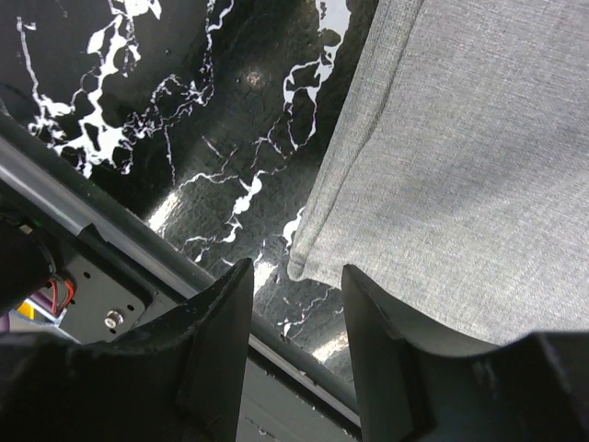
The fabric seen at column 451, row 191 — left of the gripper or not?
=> no
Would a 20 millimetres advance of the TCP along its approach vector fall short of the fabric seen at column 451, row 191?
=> yes
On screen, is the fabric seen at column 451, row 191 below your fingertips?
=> no
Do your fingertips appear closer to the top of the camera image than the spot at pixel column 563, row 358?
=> yes
